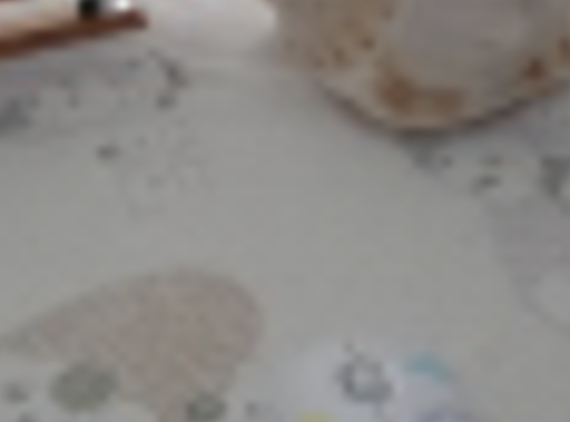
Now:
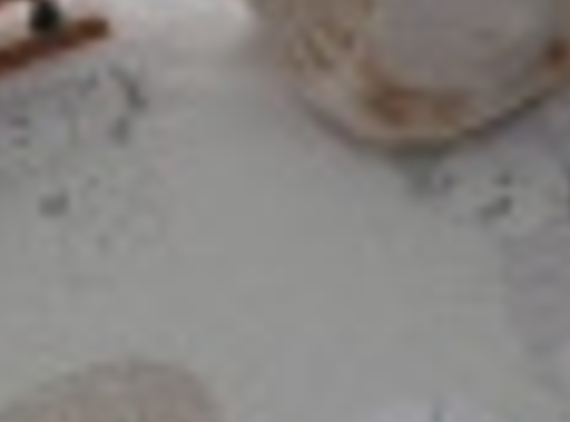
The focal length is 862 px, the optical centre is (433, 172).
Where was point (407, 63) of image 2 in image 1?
[418, 63]
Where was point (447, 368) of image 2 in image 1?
[448, 290]
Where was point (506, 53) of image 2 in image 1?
[498, 62]
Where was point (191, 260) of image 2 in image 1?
[233, 201]
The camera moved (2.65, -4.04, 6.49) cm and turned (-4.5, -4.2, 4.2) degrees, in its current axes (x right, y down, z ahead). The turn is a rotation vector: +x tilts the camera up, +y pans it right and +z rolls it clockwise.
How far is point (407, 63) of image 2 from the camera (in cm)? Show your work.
Same point in image 1: (418, 63)
Lens distortion: small
Without the rotation = (418, 63) rotated by (4.5, 4.2, -4.2) degrees = (471, -8)
Shift in y = -8 - 63 = -71 px
Pixels from centre = -8 - 172 = -180 px
Depth = (focal length × move down - pixels from centre × move ahead) / shift = (862 × (-4.04) - (-180) × 6.49) / (-71) = (-3482.48 - (-1168.2)) / (-71) = -2314.28 / (-71) = 32.6 cm
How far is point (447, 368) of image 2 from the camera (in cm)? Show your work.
Same point in image 1: (448, 290)
Lens distortion: small
Without the rotation = (448, 290) rotated by (4.5, 4.2, -4.2) degrees = (517, 218)
Shift in y = 218 - 368 = -150 px
Pixels from centre = 218 - 172 = 46 px
Depth = (focal length × move down - pixels from centre × move ahead) / shift = (862 × (-4.04) - 46 × 6.49) / (-150) = (-3482.48 - 298.54) / (-150) = -3781.02 / (-150) = 25.2 cm
